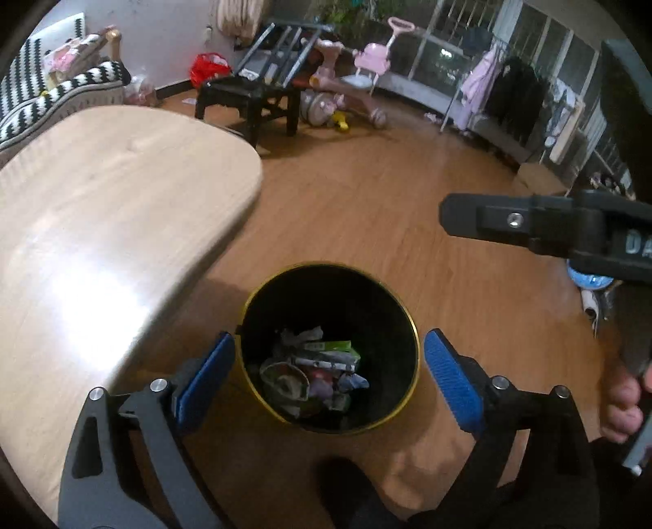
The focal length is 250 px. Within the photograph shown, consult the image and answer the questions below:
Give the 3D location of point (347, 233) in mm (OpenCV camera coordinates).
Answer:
(66, -97, 795)

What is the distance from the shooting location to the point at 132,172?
142 millimetres

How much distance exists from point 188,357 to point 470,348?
2.490 feet

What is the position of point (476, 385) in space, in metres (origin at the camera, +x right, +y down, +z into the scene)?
(0.050, 0.041, 0.066)

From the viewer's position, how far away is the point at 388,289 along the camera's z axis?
0.37m

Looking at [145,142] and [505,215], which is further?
[145,142]

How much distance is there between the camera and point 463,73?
1.93 meters

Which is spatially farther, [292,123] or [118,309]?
[292,123]

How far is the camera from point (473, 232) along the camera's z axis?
0.09m

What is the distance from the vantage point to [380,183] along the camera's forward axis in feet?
3.42

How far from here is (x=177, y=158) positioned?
16.1cm

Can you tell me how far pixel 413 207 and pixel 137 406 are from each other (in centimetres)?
106.9

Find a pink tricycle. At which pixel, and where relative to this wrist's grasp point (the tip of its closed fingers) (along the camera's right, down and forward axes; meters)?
(366, 61), offset (0.261, -1.352, 1.087)

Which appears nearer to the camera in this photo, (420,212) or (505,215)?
(505,215)

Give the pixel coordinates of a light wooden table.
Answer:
(102, 224)

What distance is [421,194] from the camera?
3.536ft

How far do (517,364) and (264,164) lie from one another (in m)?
1.22

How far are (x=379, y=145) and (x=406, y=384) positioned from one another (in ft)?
4.42

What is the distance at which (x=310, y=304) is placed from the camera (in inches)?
17.59
